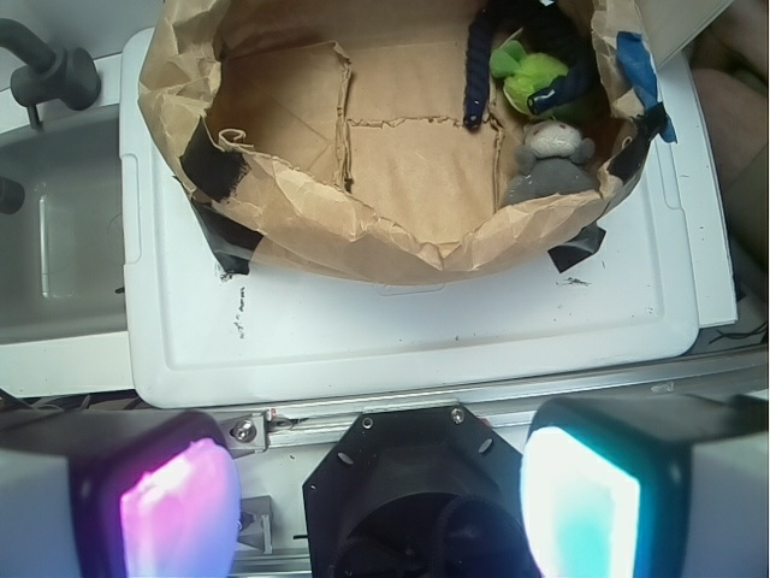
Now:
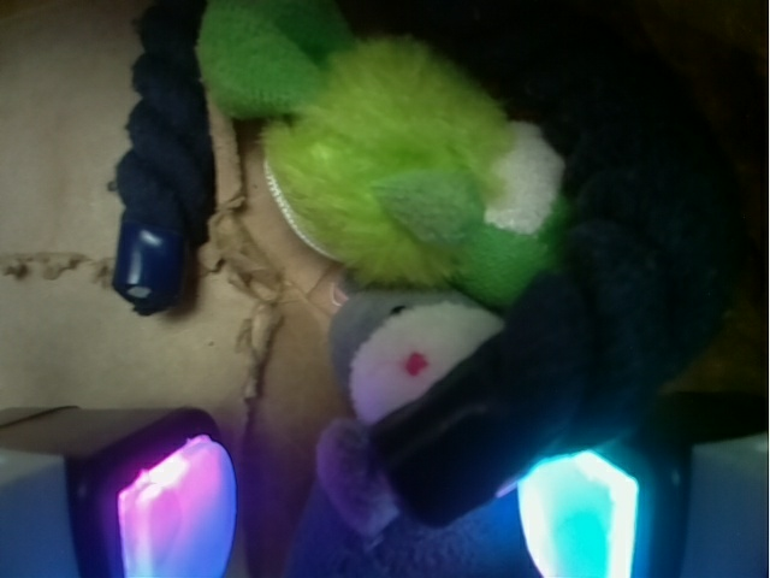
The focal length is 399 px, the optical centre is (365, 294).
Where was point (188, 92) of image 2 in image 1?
[485, 70]
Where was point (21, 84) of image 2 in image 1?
[427, 69]
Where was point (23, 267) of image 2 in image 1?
[431, 119]
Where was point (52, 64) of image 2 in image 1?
[436, 64]
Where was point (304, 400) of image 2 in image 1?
[511, 158]
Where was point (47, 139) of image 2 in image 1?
[437, 85]
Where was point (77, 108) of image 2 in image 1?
[445, 77]
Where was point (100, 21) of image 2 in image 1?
[449, 51]
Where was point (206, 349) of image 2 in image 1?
[482, 143]
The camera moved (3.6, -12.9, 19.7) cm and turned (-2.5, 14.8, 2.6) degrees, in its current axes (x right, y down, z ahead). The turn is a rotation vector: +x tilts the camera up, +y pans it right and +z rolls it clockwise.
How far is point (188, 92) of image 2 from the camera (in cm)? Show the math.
Same point in image 1: (485, 70)
Lens distortion: too large to triangulate
Estimated depth ~ 6.7 cm
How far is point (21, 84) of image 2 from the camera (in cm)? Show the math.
Same point in image 1: (427, 69)
Lens distortion: too large to triangulate
Estimated depth ~ 7.3 cm
